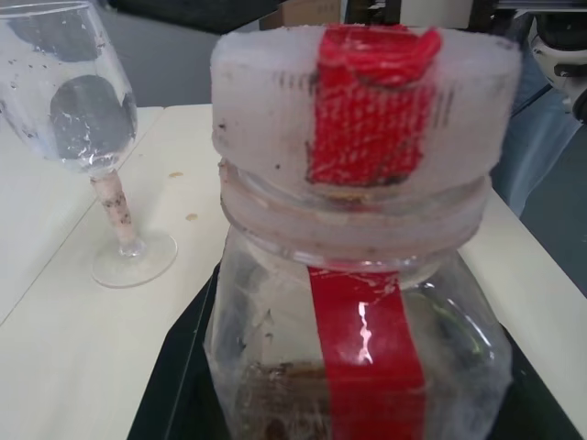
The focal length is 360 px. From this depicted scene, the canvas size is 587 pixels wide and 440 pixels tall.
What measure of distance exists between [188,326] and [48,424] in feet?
0.630

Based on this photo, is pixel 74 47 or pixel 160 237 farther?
pixel 160 237

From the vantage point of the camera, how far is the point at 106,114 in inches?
8.09

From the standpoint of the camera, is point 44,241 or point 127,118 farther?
point 44,241

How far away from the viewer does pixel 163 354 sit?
0.066 m

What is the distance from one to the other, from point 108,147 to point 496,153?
0.212 m

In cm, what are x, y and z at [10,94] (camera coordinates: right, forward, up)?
(-14.5, 18.1, 6.4)

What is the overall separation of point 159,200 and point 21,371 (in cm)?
18.5

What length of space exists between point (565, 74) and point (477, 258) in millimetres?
142

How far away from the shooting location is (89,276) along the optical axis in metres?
0.283

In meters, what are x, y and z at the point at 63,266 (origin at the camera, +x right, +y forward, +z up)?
(-0.190, 0.293, -0.037)

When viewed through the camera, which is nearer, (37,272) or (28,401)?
(28,401)

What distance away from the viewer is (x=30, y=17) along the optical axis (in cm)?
17.0

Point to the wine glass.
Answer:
[85,116]

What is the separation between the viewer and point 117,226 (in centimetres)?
27.0

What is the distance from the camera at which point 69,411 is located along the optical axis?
0.199 meters

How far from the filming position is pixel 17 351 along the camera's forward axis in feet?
0.760

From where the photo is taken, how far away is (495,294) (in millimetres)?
253
